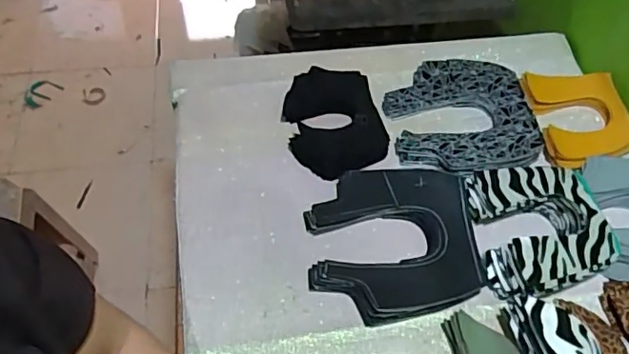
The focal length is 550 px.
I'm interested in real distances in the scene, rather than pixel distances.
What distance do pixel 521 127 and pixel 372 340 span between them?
345mm

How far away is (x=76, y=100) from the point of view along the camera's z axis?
1.679 metres

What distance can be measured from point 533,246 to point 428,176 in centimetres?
14.8

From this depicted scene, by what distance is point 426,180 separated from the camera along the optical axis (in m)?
0.675

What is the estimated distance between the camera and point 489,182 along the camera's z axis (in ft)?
2.146

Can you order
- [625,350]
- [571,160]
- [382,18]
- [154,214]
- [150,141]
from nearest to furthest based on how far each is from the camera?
[625,350] < [571,160] < [382,18] < [154,214] < [150,141]

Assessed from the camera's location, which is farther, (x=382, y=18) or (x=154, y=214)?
(x=154, y=214)

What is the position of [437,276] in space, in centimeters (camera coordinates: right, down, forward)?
(13.1, 10.6, 59.0)

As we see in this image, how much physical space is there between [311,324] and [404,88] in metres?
0.367

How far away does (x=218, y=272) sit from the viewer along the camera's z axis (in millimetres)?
620

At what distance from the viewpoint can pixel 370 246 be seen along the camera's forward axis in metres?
0.643

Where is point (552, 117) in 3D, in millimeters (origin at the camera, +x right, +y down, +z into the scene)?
(332, -83, 775)

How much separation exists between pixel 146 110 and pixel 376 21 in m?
0.980

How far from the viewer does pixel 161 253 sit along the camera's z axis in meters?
1.360

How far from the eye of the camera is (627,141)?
0.719m

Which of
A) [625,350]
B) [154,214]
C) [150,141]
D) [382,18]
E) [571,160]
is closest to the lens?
[625,350]

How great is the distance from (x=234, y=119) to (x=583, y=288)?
0.480 m

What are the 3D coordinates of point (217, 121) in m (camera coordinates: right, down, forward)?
(-0.132, -0.076, 0.754)

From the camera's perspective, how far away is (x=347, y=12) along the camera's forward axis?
858mm

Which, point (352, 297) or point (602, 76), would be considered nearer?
point (352, 297)

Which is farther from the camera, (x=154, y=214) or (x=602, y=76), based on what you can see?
(x=154, y=214)

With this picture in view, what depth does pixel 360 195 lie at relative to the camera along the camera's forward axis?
672 millimetres

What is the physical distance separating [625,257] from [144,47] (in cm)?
158.3
